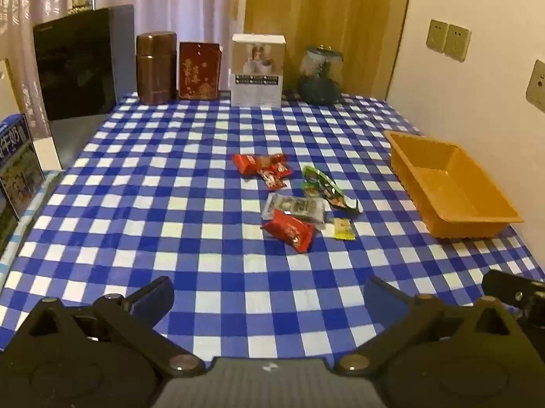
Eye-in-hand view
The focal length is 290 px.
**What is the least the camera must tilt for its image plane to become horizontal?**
51°

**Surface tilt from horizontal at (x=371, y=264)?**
0°

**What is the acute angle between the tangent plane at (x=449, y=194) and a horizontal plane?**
1°

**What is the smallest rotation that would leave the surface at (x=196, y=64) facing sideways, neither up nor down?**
1°

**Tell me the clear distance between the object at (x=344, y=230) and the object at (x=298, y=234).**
3.2 centimetres

